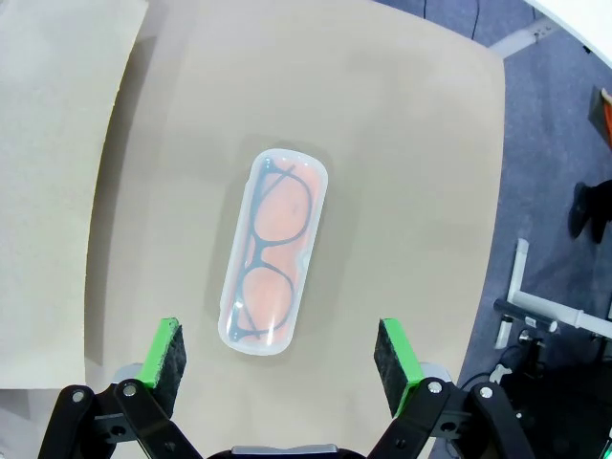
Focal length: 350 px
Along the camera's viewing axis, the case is twenty-eight centimetres out.
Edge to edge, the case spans six centimetres.
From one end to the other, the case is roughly seventeen centimetres.
